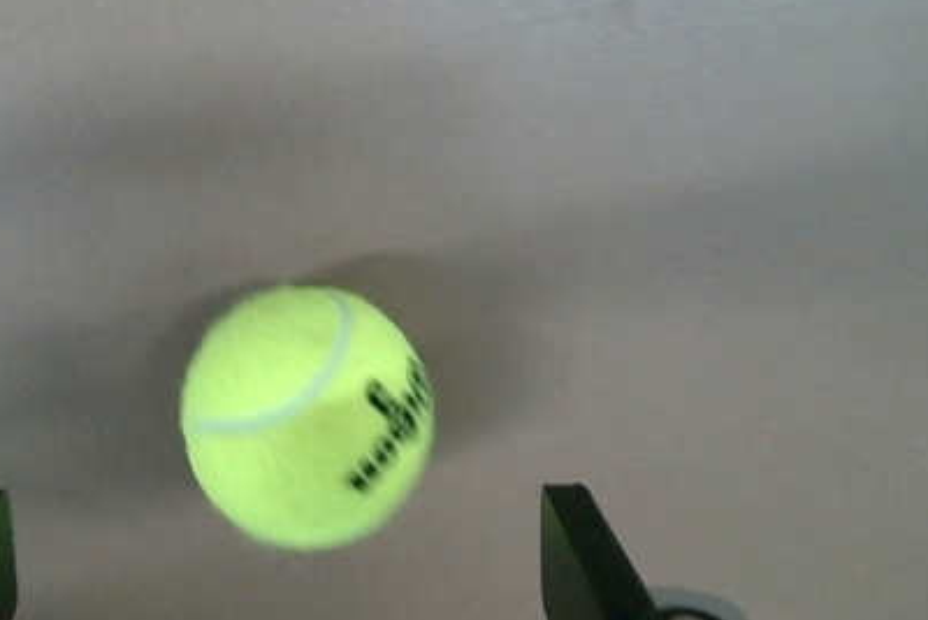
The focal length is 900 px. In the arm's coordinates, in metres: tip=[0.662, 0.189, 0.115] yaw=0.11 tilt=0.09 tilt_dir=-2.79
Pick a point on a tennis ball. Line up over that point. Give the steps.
Tennis ball: pixel (309, 407)
Going straight down, the gripper lands at: (309, 396)
Gap right in the image: about 0.000 m
Gap up in the image: about -0.003 m
Image right, in the arm's axes = (cos(yaw), sin(yaw)) = (cos(0.11), sin(0.11)) = (0.994, 0.110)
Image up, in the arm's axes = (-sin(yaw), cos(yaw)) = (-0.110, 0.994)
Move = gap right * image right + gap up * image up = 0.000 * (0.994, 0.110) + (-0.003) * (-0.110, 0.994) = (0.000, -0.003) m
Target = tip + move = (0.662, 0.189) + (0.000, -0.003) = (0.662, 0.186) m
Length of the move = sqrt(0.000^2 + (-0.003)^2) = 0.003 m
Lined up to begin with (within 0.02 m)? 0.003 < 0.02, so yes
